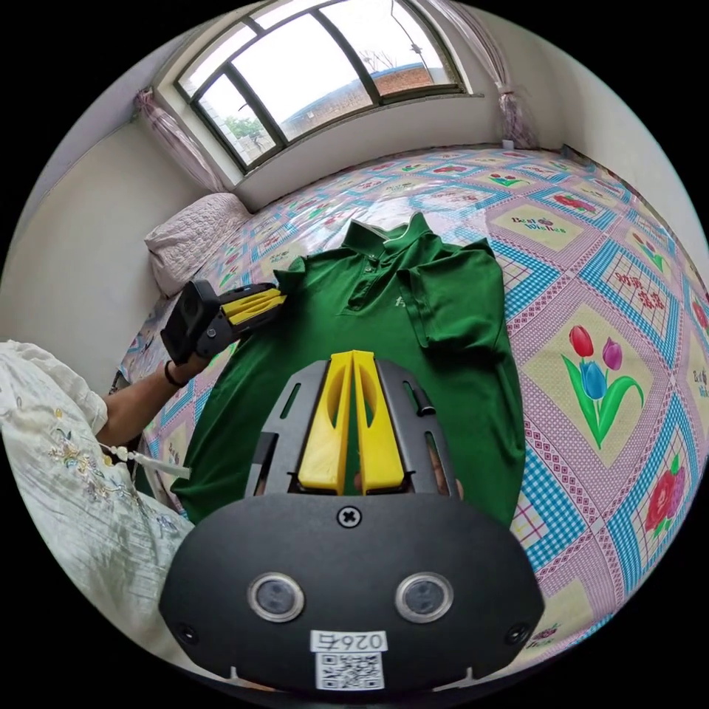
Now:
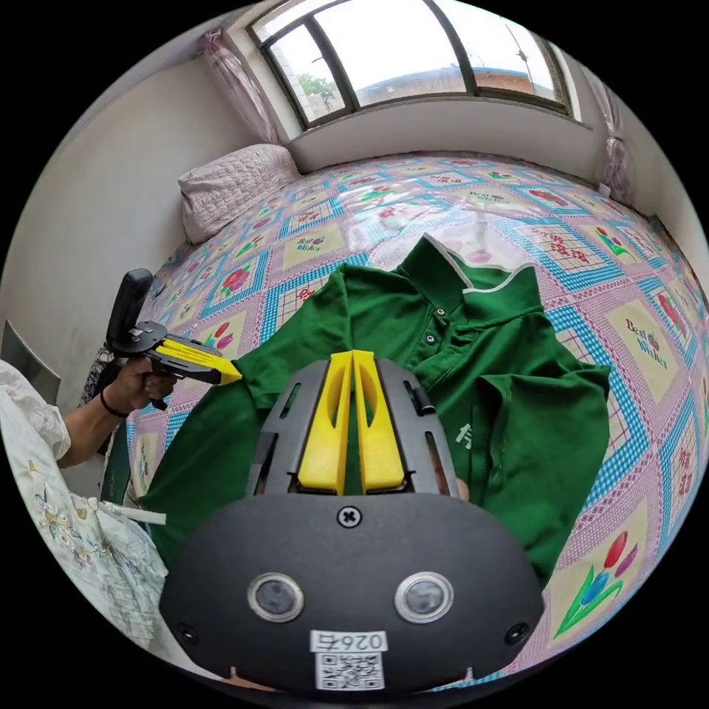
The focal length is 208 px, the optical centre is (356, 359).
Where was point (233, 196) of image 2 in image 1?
[197, 246]
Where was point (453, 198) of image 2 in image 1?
[375, 196]
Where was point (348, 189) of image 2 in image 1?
[297, 213]
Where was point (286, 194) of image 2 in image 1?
[244, 232]
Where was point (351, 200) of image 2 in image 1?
[301, 220]
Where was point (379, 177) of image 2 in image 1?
[319, 198]
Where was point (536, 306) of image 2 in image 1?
[426, 230]
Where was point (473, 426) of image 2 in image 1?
[403, 294]
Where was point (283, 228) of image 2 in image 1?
[254, 254]
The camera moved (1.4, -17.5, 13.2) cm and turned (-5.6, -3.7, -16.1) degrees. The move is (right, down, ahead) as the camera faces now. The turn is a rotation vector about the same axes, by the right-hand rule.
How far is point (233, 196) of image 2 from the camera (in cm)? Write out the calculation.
Match in image 1: (197, 246)
Lens distortion: too large to triangulate
Depth by eye ≈ 116.3 cm
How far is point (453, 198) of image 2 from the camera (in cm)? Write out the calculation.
Match in image 1: (375, 196)
Lens distortion: too large to triangulate
Depth by eye ≈ 44.6 cm
